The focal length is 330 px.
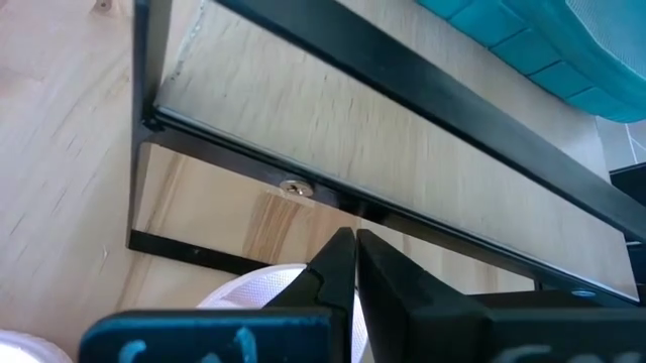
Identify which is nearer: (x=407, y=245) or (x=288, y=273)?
(x=288, y=273)

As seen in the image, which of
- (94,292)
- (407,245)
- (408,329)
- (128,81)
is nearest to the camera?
(408,329)

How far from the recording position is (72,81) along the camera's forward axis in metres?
0.185

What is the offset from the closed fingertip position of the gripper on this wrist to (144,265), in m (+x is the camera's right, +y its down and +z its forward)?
(-0.109, 0.025, 0.068)

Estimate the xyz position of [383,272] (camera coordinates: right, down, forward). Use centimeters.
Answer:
(1.3, 2.0, 7.3)

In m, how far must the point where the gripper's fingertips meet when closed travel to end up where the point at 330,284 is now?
0.044

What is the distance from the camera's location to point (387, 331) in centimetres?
7.1

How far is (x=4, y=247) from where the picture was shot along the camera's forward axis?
152 mm

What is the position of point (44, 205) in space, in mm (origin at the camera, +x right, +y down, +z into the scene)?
(-142, 10, 164)

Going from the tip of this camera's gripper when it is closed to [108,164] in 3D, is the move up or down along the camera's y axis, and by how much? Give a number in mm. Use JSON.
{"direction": "up", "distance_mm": 30}

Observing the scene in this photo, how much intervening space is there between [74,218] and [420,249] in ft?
0.794

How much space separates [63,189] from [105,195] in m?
0.019

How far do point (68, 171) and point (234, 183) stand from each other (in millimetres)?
89

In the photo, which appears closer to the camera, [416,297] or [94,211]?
[416,297]

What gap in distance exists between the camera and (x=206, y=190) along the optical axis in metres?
0.206

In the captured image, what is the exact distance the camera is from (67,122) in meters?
0.178

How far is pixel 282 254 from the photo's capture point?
0.218 meters

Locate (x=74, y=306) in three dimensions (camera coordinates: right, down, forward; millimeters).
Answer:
(-123, 59, 158)

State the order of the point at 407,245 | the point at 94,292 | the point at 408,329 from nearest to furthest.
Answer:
the point at 408,329, the point at 94,292, the point at 407,245

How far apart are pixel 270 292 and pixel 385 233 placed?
0.368ft

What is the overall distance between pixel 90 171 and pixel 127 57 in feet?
0.256

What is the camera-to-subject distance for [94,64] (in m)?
0.194

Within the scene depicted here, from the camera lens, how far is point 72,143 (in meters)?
0.177

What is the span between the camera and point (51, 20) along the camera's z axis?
18.9 cm

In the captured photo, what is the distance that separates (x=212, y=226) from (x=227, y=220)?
10mm

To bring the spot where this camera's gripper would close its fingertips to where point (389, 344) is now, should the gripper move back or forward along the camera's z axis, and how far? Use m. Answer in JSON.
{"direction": "back", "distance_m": 0.040}

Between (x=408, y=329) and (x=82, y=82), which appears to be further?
(x=82, y=82)
